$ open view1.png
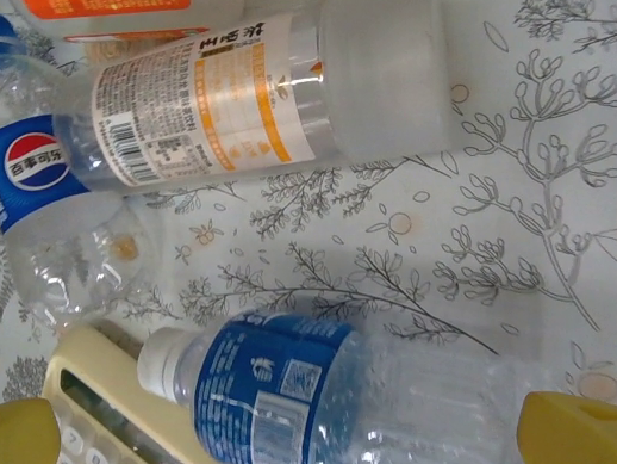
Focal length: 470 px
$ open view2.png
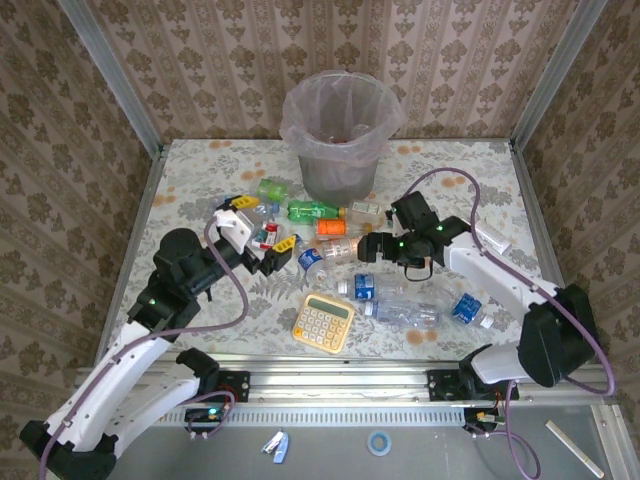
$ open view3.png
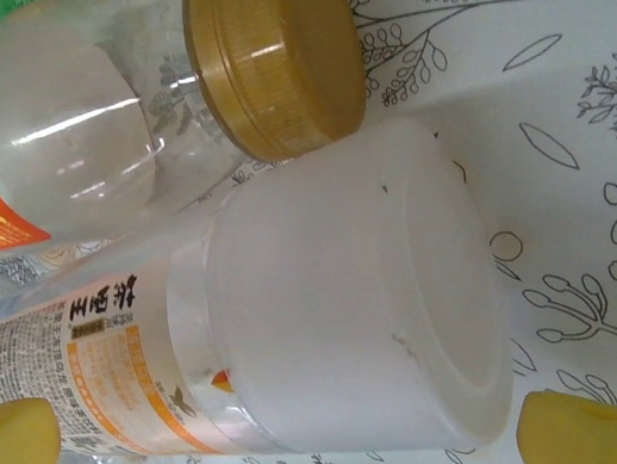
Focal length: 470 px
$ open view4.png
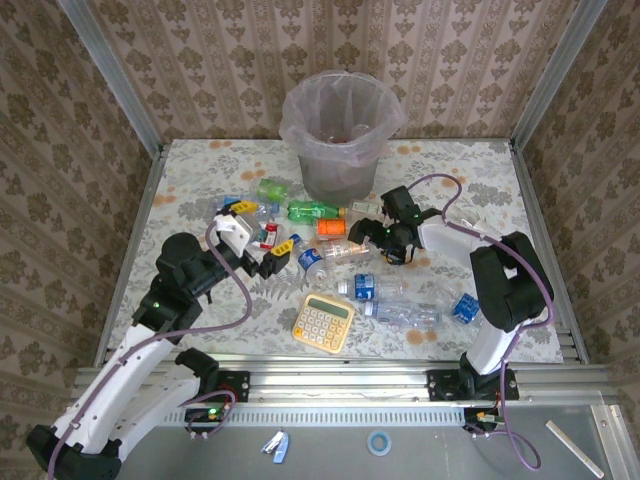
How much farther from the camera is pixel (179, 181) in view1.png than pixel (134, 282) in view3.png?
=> 95 mm
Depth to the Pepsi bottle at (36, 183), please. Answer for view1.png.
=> 194 mm
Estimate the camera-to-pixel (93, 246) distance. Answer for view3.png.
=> 174 mm
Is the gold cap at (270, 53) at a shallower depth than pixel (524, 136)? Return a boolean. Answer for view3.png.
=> true
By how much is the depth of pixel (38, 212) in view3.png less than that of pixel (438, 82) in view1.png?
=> 37 mm
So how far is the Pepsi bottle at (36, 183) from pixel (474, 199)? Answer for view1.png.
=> 182 mm
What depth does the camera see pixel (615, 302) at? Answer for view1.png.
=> 170 mm
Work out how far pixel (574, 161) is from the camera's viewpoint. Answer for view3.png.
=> 95 mm
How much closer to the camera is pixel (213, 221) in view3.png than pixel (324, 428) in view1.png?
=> 67 mm
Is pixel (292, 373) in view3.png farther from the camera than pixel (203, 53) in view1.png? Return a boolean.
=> false
